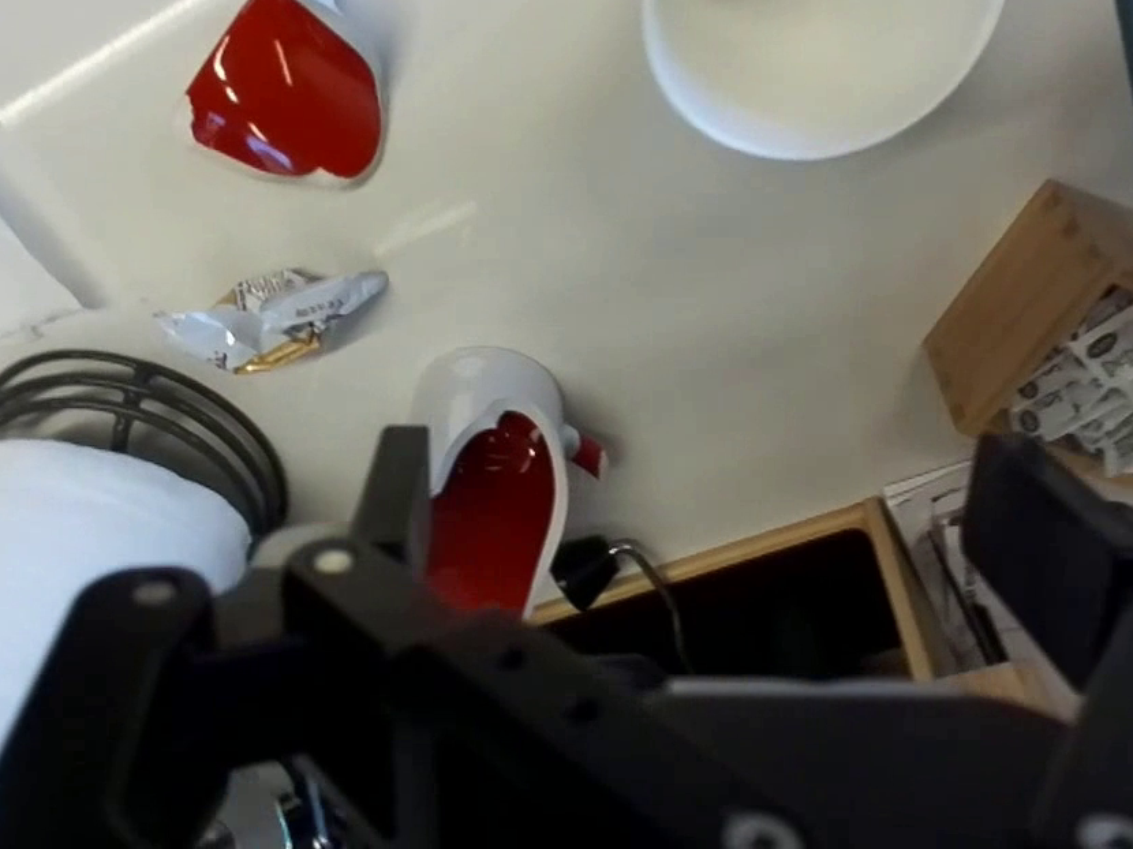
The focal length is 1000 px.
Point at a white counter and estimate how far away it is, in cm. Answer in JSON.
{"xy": [703, 264], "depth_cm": 43.2}
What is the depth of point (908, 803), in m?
0.083
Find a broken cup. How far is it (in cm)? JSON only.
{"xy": [488, 393], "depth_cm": 43.7}
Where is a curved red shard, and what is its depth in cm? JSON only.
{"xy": [288, 90], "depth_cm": 37.0}
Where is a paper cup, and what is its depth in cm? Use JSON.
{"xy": [841, 98], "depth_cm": 33.6}
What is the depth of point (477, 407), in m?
0.430
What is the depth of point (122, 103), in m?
0.405
